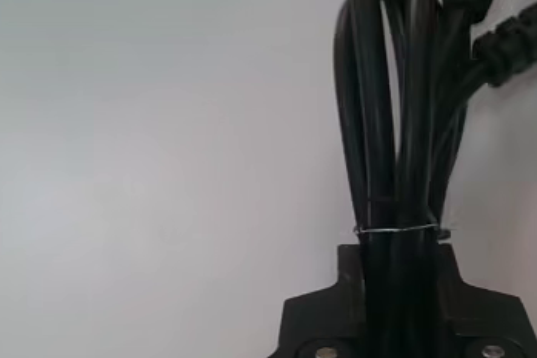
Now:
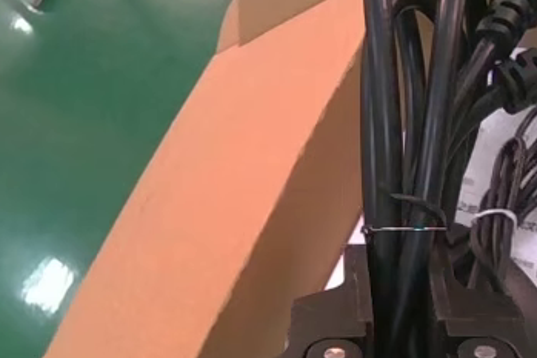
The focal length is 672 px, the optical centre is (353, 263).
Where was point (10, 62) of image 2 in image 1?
out of view
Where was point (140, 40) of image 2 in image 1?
out of view
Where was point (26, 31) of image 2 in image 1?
out of view
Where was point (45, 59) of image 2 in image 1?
out of view
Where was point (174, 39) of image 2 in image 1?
out of view
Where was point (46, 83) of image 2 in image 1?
out of view
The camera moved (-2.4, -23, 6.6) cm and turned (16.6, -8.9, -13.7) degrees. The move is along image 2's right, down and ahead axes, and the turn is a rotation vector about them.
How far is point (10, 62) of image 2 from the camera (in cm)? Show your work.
Same point in image 1: out of view, so can't triangulate
Depth ~ 176.2 cm
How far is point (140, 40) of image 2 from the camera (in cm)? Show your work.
Same point in image 1: out of view, so can't triangulate
Depth ~ 165.8 cm
